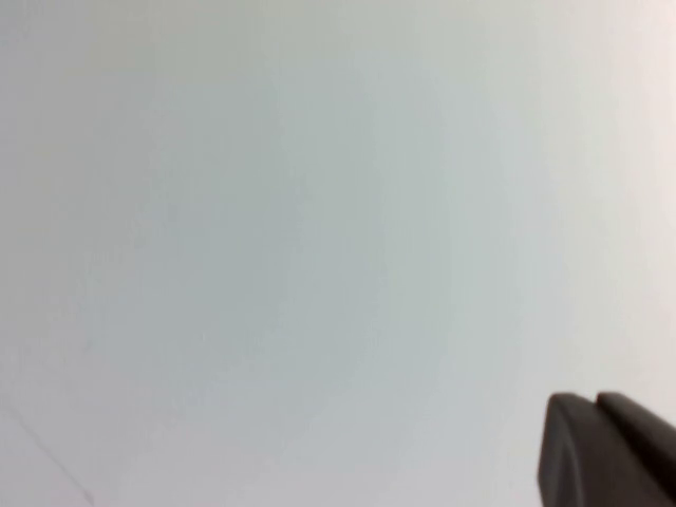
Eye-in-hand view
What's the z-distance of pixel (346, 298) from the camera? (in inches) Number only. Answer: 26.1
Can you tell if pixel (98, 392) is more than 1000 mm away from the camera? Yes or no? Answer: no
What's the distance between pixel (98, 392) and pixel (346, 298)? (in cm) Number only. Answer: 25.8
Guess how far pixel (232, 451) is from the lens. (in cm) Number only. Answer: 61.2
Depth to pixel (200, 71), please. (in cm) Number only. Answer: 65.1
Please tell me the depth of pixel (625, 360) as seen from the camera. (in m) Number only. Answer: 0.641
